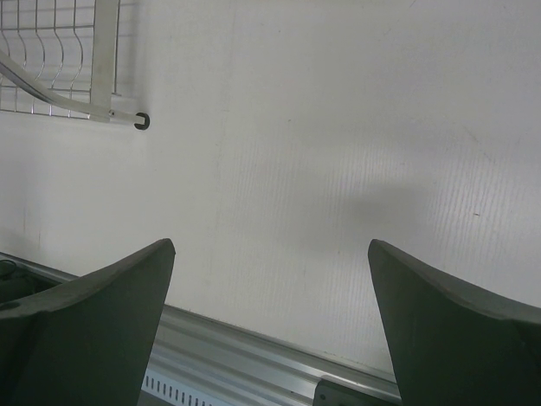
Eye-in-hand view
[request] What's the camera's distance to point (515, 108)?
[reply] 300 millimetres.
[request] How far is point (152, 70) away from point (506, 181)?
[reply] 433 millimetres.
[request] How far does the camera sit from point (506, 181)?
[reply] 305 millimetres.
